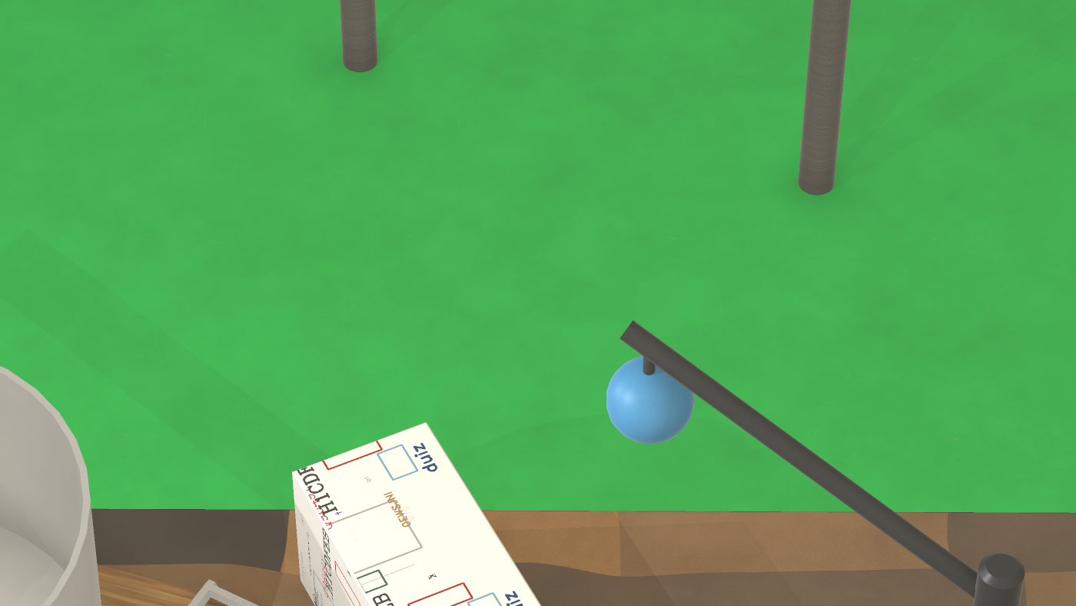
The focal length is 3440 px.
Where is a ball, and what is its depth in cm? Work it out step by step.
Position in the image: (648, 404)
Opposite edges: (611, 379), (680, 430)
Size in the image = √((680 − 611)² + (430 − 379)²) = 86 px
True size ≈ 2.6 cm
Distance = focal length × true size ÷ size in the image = 3440 × 2.6 ÷ 86 = 104.0 cm
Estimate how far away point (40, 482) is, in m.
1.527
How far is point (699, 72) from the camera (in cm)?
272.7
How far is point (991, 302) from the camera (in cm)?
256.0
